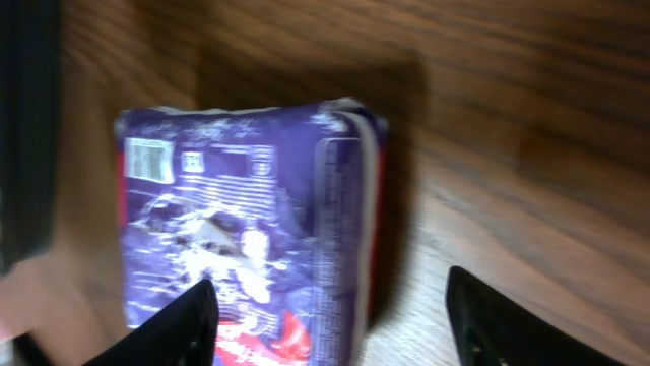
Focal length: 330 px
closest between the spot at (85,119) and the spot at (349,80):
spot at (349,80)
distance from camera to the spot at (153,256) (millimeters):
152
the spot at (268,186) camera distance (millimeters):
117
the spot at (570,109) observed depth (millimeters):
113
nearer to lens (the spot at (564,102) / the spot at (116,35)):
spot at (564,102)
